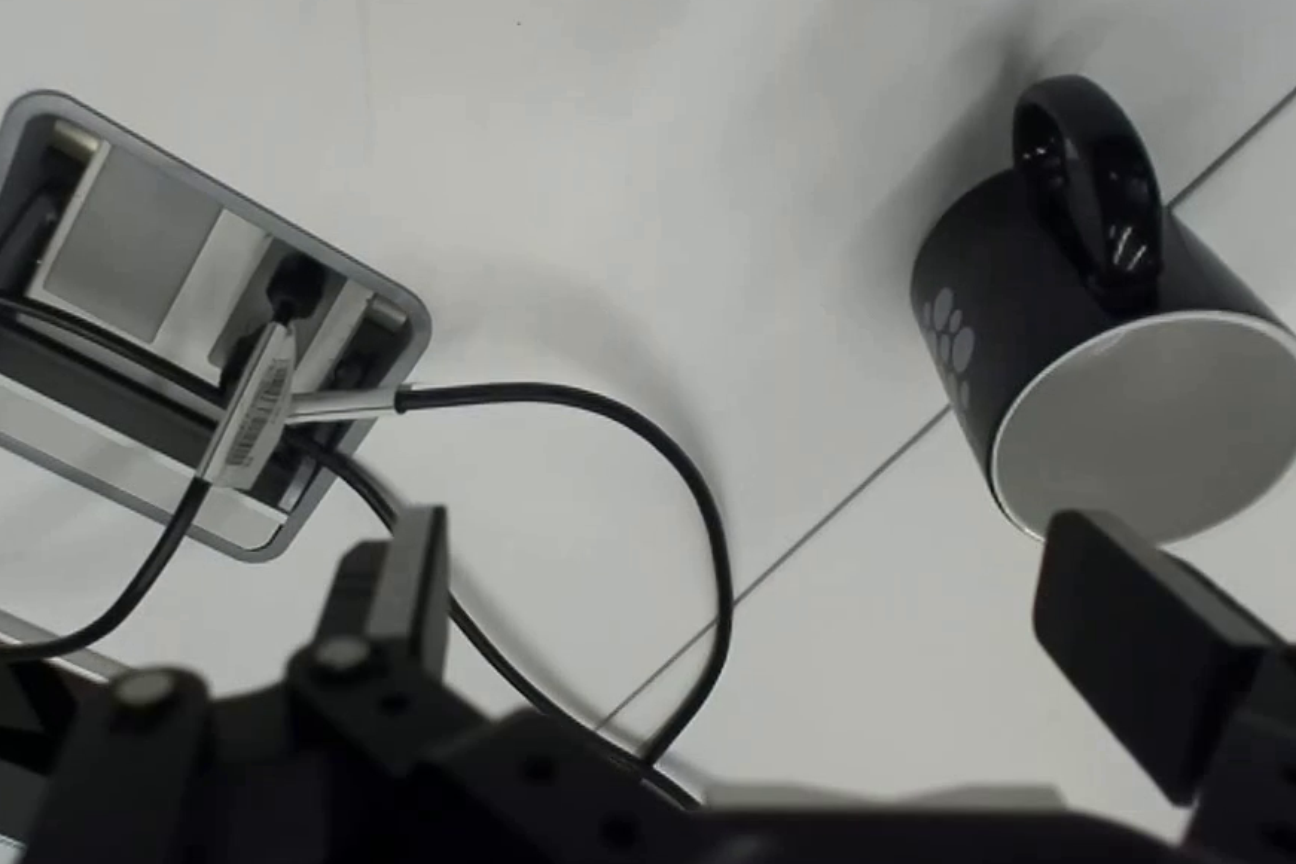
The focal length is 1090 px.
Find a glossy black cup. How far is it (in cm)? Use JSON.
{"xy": [1128, 375], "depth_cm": 29.4}
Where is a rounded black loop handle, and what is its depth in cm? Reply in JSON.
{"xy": [1082, 162], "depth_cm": 27.3}
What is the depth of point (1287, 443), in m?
0.293
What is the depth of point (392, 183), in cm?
36.9
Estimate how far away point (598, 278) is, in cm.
38.7
